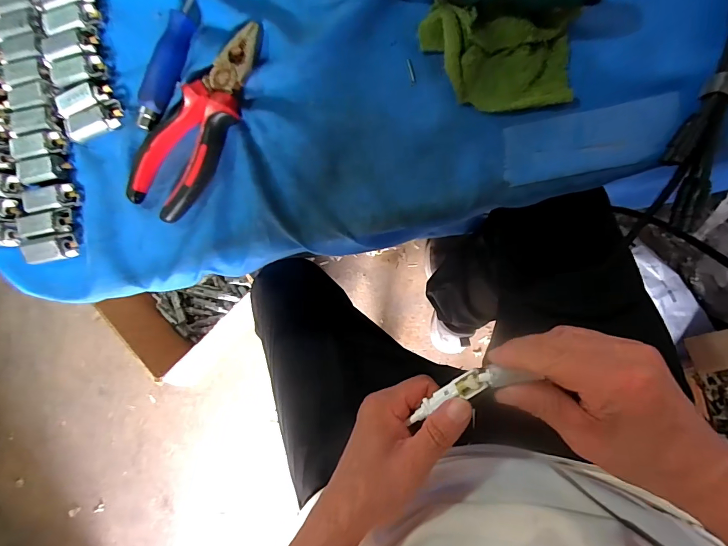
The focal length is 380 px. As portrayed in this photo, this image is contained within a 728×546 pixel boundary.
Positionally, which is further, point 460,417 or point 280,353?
point 280,353

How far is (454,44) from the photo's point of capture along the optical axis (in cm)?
26.4

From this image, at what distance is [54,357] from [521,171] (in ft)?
4.085

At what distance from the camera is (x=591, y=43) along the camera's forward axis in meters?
0.262

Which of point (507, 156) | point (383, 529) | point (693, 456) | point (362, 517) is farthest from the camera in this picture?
point (383, 529)

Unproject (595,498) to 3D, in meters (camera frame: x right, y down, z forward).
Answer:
(0.175, 0.170, 0.286)

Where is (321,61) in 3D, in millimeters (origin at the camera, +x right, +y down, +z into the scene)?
(-32, -159, 291)

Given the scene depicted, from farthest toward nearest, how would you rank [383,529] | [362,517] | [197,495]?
1. [197,495]
2. [383,529]
3. [362,517]

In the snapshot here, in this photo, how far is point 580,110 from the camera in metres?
0.264

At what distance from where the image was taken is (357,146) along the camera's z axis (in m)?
0.285

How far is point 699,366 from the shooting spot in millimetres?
633

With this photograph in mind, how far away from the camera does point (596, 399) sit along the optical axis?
0.208m

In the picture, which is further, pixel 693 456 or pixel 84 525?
pixel 84 525

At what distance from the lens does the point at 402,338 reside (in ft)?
2.997

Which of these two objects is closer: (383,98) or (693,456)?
(693,456)

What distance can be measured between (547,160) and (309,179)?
0.170 m

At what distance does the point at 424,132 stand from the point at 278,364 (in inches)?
12.24

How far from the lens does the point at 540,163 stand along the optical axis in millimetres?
266

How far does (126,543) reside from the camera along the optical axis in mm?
1013

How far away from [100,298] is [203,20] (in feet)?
0.785

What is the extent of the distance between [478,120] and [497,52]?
47mm

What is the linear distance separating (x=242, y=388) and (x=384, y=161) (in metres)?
0.871

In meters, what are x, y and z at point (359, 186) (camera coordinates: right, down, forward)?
(-0.003, -0.064, 0.285)
